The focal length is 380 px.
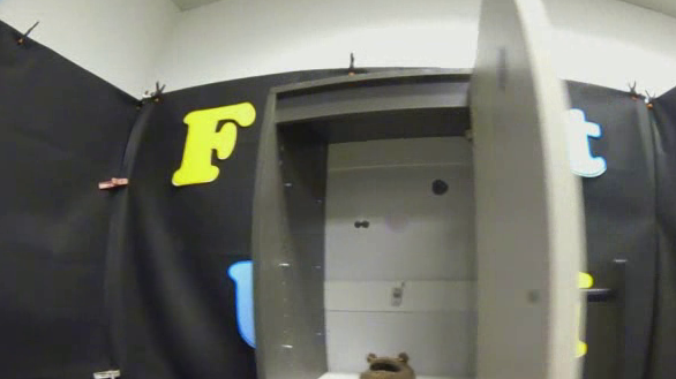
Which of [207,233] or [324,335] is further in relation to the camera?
[207,233]

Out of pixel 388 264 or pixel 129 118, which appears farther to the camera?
pixel 129 118

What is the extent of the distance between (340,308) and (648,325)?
0.923 meters

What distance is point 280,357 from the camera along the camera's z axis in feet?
1.848

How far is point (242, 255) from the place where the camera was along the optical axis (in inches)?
40.11

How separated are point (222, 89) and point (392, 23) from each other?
63.3 centimetres

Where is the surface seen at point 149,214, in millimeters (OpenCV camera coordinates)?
(-603, 52, 1101)

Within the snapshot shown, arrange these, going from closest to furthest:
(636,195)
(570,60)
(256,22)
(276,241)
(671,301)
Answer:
1. (276,241)
2. (671,301)
3. (636,195)
4. (570,60)
5. (256,22)

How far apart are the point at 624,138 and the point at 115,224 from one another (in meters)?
1.666

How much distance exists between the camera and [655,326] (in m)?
0.759

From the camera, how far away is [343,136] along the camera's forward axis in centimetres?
84.2

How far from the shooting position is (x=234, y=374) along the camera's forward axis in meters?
0.918

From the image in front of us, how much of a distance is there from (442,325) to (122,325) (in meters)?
0.957

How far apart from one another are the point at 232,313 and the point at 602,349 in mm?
1077

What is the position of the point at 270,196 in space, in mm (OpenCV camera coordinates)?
(-110, 9, 613)

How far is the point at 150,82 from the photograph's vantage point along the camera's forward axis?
134.4 centimetres

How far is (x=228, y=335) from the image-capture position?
95.6cm

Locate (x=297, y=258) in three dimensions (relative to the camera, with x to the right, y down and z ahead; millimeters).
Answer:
(-77, 141, 684)

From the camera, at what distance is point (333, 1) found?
4.409 feet

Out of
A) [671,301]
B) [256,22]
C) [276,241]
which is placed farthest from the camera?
[256,22]

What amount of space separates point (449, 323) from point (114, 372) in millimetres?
999

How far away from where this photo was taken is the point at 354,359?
750mm
